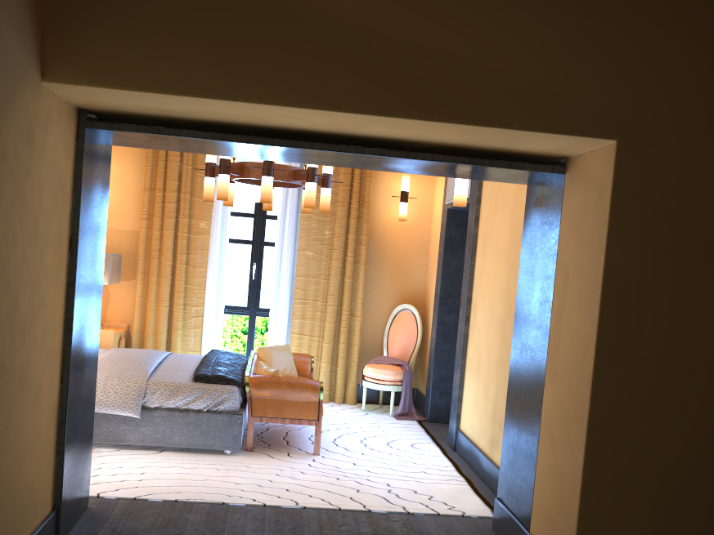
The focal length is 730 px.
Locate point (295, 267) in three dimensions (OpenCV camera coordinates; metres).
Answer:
(-0.67, 0.00, 7.86)

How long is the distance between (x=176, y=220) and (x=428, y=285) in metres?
2.81

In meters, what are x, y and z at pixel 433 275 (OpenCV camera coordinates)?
(0.82, 0.09, 7.82)

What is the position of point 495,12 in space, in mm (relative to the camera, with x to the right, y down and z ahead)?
(598, -1104, 3208)

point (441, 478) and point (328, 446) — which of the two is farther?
point (328, 446)

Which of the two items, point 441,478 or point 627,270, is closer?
point 627,270

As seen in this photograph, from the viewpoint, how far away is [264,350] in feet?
22.4

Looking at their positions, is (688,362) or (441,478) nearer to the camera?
(688,362)

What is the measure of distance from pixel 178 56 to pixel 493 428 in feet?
11.6

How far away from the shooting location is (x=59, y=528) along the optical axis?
358 cm

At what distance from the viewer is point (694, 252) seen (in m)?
3.33

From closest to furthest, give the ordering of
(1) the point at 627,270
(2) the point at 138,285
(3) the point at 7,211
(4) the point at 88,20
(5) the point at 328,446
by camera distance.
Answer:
1. (3) the point at 7,211
2. (4) the point at 88,20
3. (1) the point at 627,270
4. (5) the point at 328,446
5. (2) the point at 138,285

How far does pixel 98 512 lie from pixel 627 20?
376 centimetres

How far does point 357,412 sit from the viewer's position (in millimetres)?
7405

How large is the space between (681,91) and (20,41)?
2.77 metres

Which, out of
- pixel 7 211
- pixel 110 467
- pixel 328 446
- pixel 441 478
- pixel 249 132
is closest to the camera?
pixel 7 211

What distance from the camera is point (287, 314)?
7.76 metres

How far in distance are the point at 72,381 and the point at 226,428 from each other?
1962 millimetres

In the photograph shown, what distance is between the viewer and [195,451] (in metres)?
5.48

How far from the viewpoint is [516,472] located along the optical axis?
413cm

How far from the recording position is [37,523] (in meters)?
3.33

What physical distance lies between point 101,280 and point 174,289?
3543mm

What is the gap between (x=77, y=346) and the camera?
12.1ft
